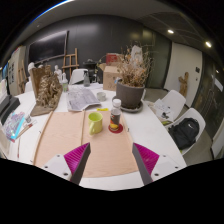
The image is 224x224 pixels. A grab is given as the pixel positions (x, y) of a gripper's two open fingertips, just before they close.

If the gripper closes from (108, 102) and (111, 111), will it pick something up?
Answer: No

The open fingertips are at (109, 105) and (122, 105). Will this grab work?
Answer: Yes

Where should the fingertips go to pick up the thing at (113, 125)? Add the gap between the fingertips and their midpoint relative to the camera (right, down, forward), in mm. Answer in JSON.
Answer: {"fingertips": [[110, 107], [122, 106]], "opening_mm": 66, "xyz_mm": [20, -23, 428]}

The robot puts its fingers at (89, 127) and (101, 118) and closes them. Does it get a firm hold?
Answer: No

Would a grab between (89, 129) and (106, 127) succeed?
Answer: No

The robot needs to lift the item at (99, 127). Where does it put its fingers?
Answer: [[87, 123], [103, 122]]

